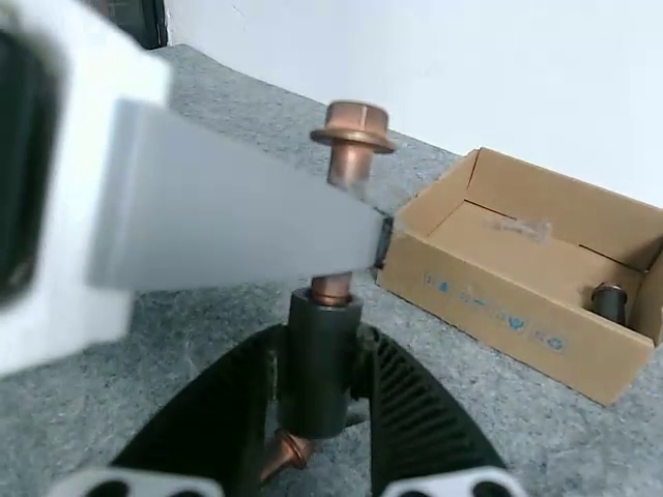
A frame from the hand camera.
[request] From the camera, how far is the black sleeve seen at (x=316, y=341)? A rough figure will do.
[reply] I'd say 0.12 m.
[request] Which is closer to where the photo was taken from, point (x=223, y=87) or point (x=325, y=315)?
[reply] Point (x=325, y=315).
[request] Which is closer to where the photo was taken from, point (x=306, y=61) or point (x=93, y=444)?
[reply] Point (x=93, y=444) is nearer.
